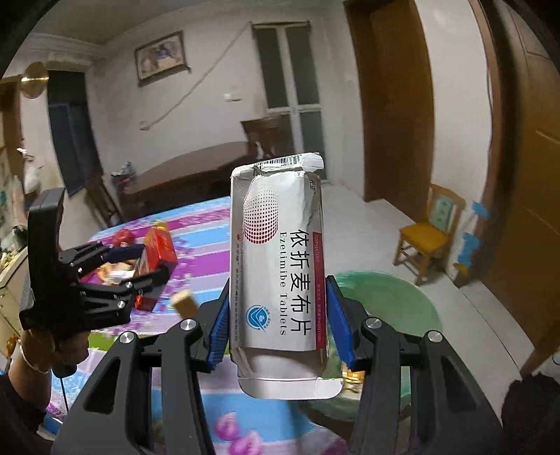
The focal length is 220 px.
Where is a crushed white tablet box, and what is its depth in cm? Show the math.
Pixel: (280, 275)
Edges: (231, 282), (324, 274)
Apparent size = sqrt((324 - 231)^2 + (282 - 274)^2) = 93 px
True size ≈ 4.9 cm
Distance from the camera = focal length * true size / apparent size = 220 * 4.9 / 93 = 11.6 cm
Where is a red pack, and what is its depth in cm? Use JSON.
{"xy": [157, 252], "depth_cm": 18.9}
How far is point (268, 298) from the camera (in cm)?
10.2
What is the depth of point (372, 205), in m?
1.976
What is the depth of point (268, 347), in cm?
9.4
